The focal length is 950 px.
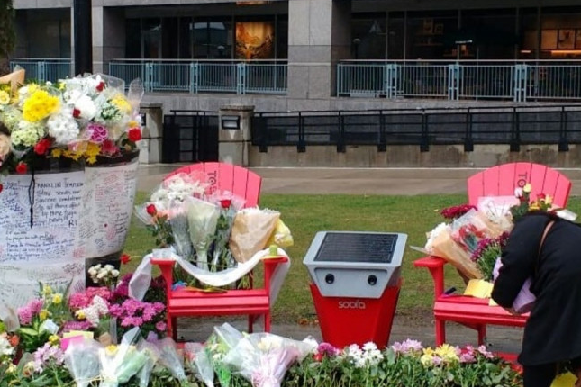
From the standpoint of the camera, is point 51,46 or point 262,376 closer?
point 262,376

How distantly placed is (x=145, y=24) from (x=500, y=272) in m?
26.8

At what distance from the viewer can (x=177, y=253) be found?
6273 millimetres

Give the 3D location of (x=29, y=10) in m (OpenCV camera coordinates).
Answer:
(-8.45, -5.93, 30.67)

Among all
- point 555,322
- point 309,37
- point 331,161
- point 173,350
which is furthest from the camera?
point 309,37

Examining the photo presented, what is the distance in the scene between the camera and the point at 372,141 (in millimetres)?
20282

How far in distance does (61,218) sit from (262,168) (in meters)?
14.6

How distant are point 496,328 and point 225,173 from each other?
2.31m

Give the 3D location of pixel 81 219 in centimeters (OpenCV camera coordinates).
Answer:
(-133, 16, 601)

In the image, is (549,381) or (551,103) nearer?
(549,381)

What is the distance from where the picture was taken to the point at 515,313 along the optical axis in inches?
186

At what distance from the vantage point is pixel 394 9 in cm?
2668

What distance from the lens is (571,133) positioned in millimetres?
19124

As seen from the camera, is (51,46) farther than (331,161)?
Yes

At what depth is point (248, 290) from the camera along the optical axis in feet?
19.8

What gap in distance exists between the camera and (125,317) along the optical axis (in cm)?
586

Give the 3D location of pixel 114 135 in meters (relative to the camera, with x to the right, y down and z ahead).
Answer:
(-1.11, -0.37, 5.97)

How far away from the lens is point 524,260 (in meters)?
4.47

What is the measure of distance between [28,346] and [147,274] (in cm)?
86

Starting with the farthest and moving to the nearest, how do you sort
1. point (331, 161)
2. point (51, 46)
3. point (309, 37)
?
point (51, 46) → point (309, 37) → point (331, 161)

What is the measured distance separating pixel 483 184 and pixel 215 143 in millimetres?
16365

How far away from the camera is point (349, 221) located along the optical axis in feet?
37.6

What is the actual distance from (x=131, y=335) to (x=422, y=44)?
71.6 feet
